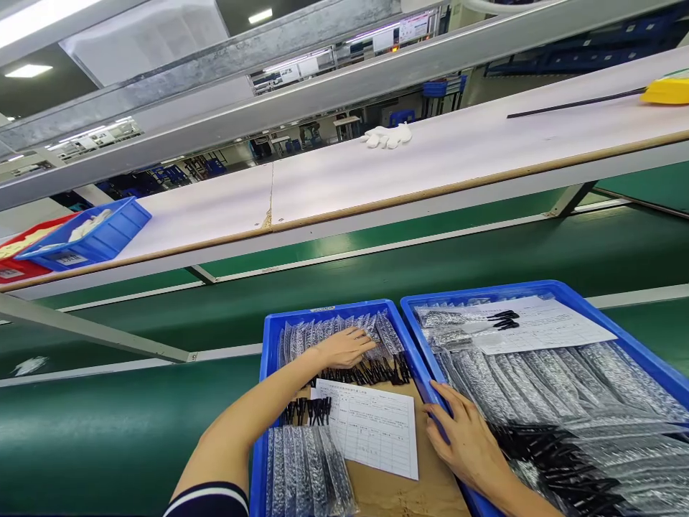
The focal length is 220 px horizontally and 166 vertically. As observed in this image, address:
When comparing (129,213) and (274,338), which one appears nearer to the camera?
(129,213)

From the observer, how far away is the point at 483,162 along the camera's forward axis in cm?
35.3

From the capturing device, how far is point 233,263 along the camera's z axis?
1210 millimetres

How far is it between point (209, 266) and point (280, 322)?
830 millimetres

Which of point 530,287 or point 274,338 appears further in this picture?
point 530,287

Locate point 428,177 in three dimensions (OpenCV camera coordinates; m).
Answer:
(0.112, -0.151, 0.342)

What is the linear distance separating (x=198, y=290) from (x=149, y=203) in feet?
2.219

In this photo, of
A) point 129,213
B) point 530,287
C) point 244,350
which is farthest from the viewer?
point 244,350

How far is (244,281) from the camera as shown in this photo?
38.28 inches

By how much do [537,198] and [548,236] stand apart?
0.687 meters

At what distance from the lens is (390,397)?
0.530 meters

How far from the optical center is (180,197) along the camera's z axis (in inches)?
18.63

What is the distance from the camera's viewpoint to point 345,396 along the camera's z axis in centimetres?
53.0

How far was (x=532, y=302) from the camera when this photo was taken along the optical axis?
0.659 meters

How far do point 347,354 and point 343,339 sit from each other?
3.9cm

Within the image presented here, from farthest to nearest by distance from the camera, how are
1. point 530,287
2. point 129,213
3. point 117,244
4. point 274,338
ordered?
point 530,287 > point 274,338 > point 129,213 > point 117,244

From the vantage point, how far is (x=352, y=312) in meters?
0.666

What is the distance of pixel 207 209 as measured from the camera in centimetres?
38.7

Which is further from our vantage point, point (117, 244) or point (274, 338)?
point (274, 338)

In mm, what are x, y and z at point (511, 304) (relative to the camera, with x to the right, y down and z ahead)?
(403, 152, 657)

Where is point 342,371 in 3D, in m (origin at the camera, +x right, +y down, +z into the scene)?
(-0.009, 0.384, 0.585)

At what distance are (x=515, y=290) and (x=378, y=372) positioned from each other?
17.39 inches

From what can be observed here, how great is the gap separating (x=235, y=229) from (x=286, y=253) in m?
0.861
